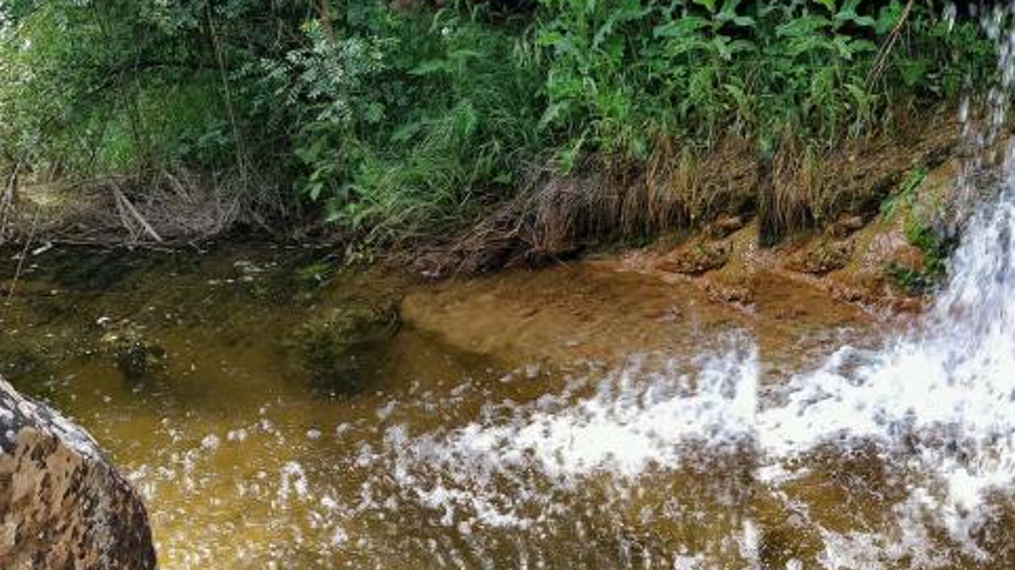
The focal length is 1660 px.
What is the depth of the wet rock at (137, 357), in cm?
536.3
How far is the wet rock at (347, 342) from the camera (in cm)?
531.1
